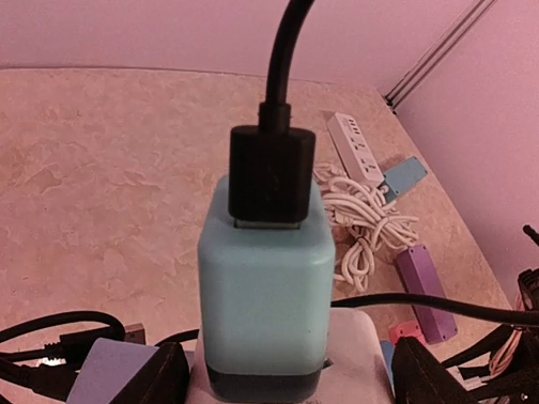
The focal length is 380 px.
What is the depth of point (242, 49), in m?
0.625
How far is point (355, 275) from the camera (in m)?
0.469
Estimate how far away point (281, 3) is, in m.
0.571
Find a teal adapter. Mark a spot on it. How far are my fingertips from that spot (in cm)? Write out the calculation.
Where the fingertips would meet: pixel (288, 358), depth ≈ 9.4 cm
Teal adapter: pixel (264, 277), depth ≈ 6.5 cm
Forward = object depth - fingertip depth = 6.5 - 9.4 = -2.9 cm
Right of the fingertips ≈ -0.5 cm
Down from the fingertips ≈ -3.2 cm
Straight-line distance = √(forward² + right² + down²) = √((-2.9)² + (-0.5)² + (-3.2)²) = 4.3 cm
